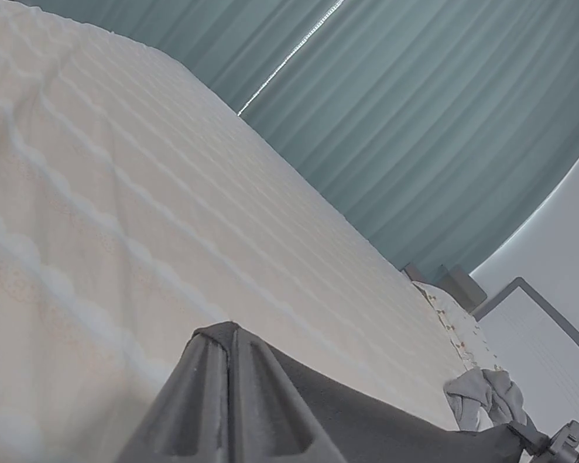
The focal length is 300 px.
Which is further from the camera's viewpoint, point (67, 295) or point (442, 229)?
point (442, 229)

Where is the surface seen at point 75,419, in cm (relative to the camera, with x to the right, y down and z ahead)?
(-9.2, 9.2, 10.9)

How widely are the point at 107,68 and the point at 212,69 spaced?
1.064 m

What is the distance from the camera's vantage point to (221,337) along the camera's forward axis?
0.091m

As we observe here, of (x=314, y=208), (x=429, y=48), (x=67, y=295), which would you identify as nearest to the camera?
(x=67, y=295)

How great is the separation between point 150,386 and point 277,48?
1507 mm

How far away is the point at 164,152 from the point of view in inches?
14.59

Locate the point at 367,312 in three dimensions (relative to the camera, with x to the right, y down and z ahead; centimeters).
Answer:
(15.2, 15.7, 59.1)

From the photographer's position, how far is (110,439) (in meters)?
0.117

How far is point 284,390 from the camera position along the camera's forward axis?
0.241 ft

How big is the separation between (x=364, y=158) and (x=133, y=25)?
55.81 inches

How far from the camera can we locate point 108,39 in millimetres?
525

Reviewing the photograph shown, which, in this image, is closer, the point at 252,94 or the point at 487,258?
the point at 252,94

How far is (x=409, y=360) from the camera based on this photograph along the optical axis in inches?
23.19

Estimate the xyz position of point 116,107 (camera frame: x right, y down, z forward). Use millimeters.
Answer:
(-232, -166, 346)

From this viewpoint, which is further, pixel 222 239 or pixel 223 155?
pixel 223 155

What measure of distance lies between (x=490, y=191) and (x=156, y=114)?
1.861m

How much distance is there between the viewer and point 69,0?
111.9 cm

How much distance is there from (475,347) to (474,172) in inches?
38.00

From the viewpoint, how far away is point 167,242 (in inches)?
10.08

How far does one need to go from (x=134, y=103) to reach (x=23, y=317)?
15.49 inches

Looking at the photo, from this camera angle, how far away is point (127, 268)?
0.648 ft

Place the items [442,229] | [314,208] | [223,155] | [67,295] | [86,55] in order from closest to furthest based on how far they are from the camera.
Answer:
[67,295] → [86,55] → [223,155] → [314,208] → [442,229]
